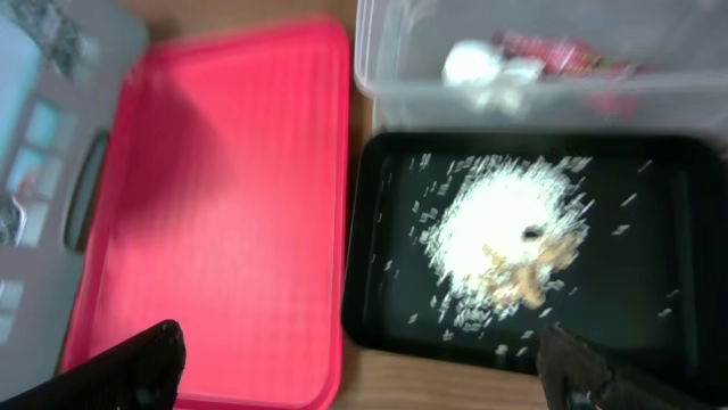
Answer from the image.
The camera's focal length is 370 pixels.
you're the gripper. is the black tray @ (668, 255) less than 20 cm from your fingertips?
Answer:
no
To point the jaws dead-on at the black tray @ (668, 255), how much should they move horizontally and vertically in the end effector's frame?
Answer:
right by 23.6 cm and down by 8.2 cm
